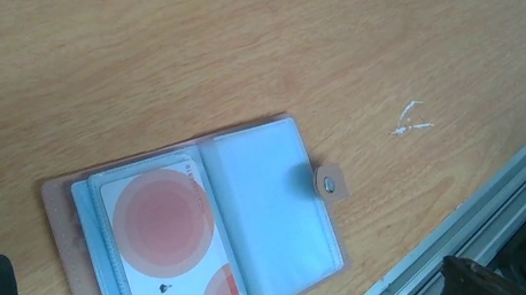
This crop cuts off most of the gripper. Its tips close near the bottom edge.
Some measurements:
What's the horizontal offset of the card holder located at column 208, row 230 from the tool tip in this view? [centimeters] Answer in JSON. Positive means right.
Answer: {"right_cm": -0.9}
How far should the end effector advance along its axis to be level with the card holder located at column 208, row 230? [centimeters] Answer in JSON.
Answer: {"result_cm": 11.5}
